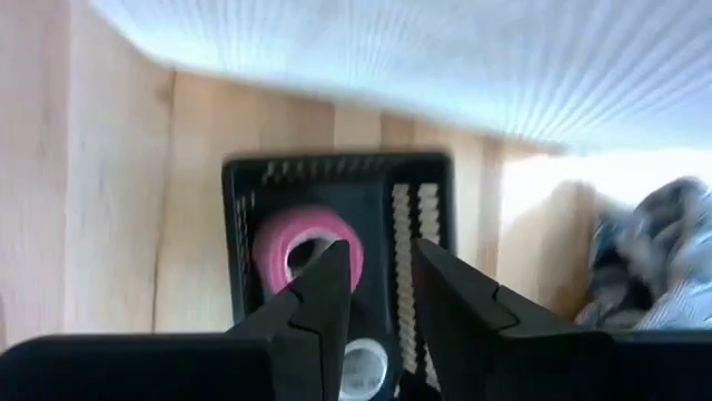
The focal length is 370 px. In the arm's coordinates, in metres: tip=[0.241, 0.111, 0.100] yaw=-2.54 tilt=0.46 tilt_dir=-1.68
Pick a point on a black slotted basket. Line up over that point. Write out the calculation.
Black slotted basket: at (386, 189)
Where the gripper would land: (323, 232)
Offset right in the image: about 0.047 m
Offset up in the image: about 0.022 m
Image right, in the arm's axes = (cos(yaw), sin(yaw)) = (cos(-2.54), sin(-2.54)) = (-0.824, -0.566)
Image up, in the arm's axes = (-sin(yaw), cos(yaw)) = (0.566, -0.824)
Move = offset right * image right + offset up * image up = 0.047 * (-0.824, -0.566) + 0.022 * (0.566, -0.824) = (-0.026, -0.045) m
New position = tip + move = (0.241, 0.111) + (-0.026, -0.045) = (0.215, 0.066) m
Length of the move = sqrt((-0.026)^2 + (-0.045)^2) = 0.052 m
Lined up before the move (within 0.02 m)? 0.052 >= 0.02, so no
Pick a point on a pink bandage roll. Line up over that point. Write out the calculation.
Pink bandage roll: at (307, 223)
Where the gripper would land: (323, 232)
Offset right in the image: about -0.008 m
Offset up in the image: about 0.004 m
Image right, in the arm's axes = (cos(yaw), sin(yaw)) = (cos(-2.54), sin(-2.54)) = (-0.824, -0.566)
Image up, in the arm's axes = (-sin(yaw), cos(yaw)) = (0.566, -0.824)
Move = offset right * image right + offset up * image up = -0.008 * (-0.824, -0.566) + 0.004 * (0.566, -0.824) = (0.009, 0.001) m
New position = tip + move = (0.241, 0.111) + (0.009, 0.001) = (0.250, 0.112) m
Length of the move = sqrt(0.009^2 + 0.001^2) = 0.009 m
Lined up before the move (within 0.02 m)? 0.009 < 0.02, so yes
